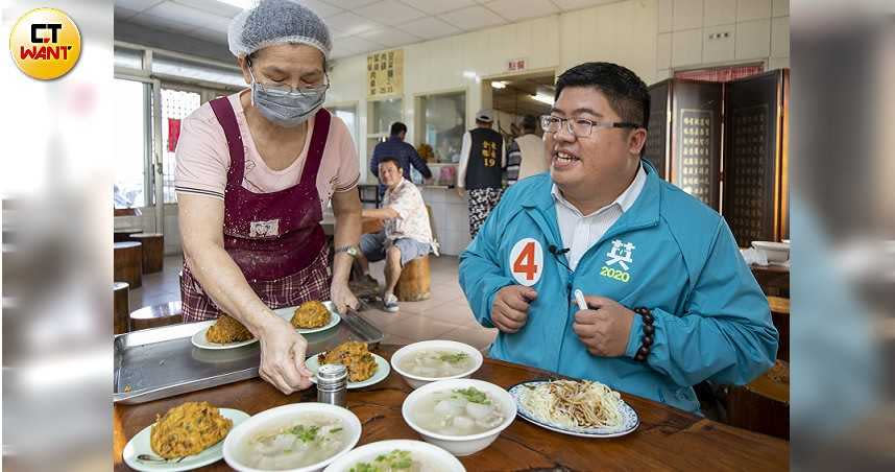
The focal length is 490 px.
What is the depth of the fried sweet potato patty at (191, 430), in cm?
91.7
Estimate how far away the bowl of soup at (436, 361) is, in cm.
137.8
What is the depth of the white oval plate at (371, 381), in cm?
132.8
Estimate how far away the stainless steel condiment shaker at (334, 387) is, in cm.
109.5
